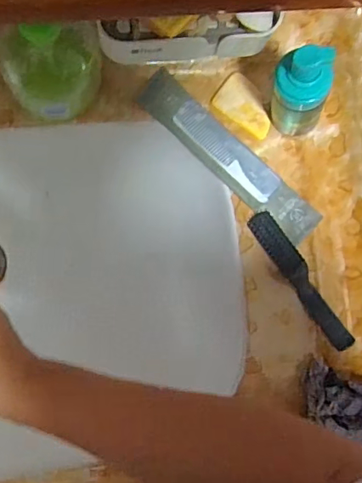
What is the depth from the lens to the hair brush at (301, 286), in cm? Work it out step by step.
Opposite edges: (255, 213), (347, 348)
Physical size across the view ≈ 15.9 cm
Size in pixels = √((347 - 255)² + (348 - 213)²) = 163 px
Focal length ≈ 510 px
Distance = focal length · physical size / size in pixels = 510 · 15.9 / 163 = 49.7 cm
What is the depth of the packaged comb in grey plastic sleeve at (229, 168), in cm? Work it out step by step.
Opposite edges: (147, 82), (309, 234)
Physical size across the view ≈ 21.8 cm
Size in pixels = √((309 - 147)² + (234 - 82)²) = 222 px
Distance = focal length · physical size / size in pixels = 510 · 21.8 / 222 = 50.1 cm
